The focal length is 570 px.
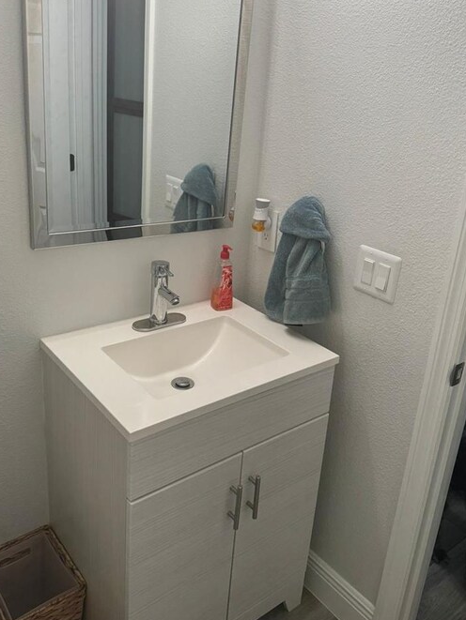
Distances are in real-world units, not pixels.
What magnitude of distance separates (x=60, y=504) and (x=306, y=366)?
774mm

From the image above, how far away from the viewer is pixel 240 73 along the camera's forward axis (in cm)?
154

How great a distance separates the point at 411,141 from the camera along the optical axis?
1.29 m

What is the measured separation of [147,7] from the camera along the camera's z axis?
52.2 inches

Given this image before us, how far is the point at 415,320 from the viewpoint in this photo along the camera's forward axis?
138 centimetres

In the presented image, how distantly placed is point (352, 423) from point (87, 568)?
787mm

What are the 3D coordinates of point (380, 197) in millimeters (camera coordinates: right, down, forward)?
(358, -275, 1383)

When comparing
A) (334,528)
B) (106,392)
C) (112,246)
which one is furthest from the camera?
(334,528)

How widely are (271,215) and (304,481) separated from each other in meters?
0.76

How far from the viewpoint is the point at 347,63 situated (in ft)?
4.53

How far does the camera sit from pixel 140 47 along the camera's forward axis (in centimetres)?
135

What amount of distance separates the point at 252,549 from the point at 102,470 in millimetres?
494

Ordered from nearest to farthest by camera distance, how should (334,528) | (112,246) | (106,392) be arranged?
(106,392)
(112,246)
(334,528)

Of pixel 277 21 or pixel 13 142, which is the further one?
pixel 277 21

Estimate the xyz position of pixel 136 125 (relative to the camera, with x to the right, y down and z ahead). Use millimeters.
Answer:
(-241, -464, 1410)

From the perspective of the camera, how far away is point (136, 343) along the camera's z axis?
1.50m

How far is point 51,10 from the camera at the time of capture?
46.6 inches

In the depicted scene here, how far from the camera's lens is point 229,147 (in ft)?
5.29

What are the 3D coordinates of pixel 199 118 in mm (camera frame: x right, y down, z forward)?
(-90, -519, 1524)

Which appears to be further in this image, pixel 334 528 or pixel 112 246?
pixel 334 528

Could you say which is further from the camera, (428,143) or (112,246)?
(112,246)

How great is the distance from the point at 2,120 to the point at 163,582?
1.10 m

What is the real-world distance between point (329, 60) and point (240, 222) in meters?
0.54
